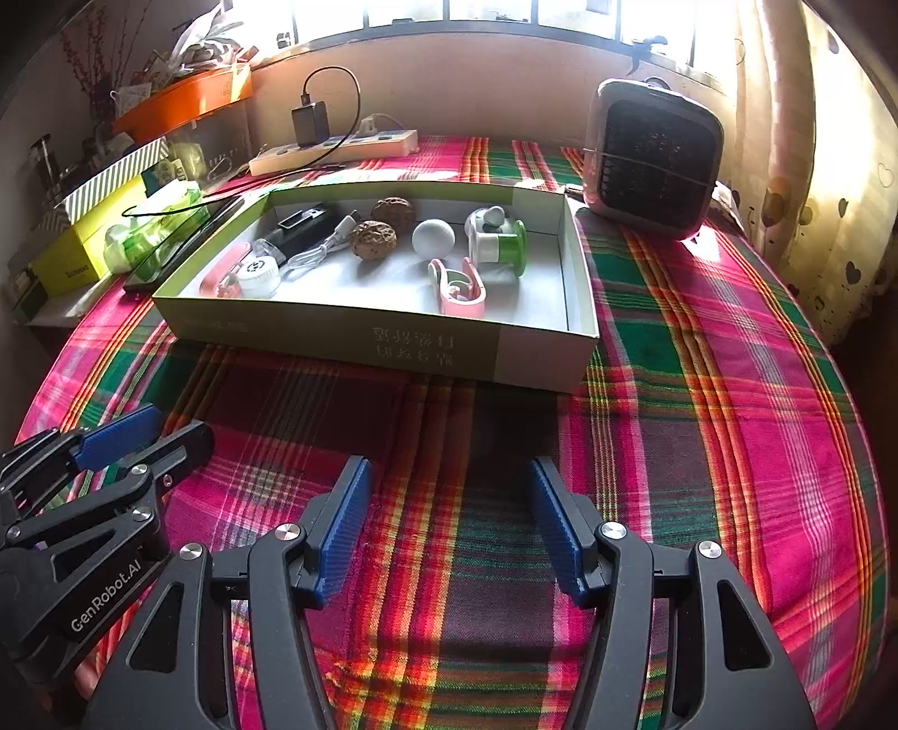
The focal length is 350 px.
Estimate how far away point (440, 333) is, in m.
0.136
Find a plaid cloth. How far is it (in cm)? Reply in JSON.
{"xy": [712, 419], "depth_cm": 13.4}
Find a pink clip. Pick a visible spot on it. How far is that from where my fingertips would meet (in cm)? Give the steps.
Where the fingertips would meet: pixel (448, 472), depth ≈ 12.9 cm
Pink clip: pixel (459, 290), depth ≈ 16.4 cm
Forward = object depth - fingertip depth = 16.4 - 12.9 = 3.5 cm
Right of the fingertips ≈ 0.6 cm
Down from the fingertips ≈ -7.9 cm
Total distance = √(forward² + right² + down²) = √(3.5² + 0.6² + (-7.9)²) = 8.7 cm
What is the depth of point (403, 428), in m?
0.138
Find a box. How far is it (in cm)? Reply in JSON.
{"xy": [353, 310], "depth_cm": 13.3}
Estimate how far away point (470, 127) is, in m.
0.462
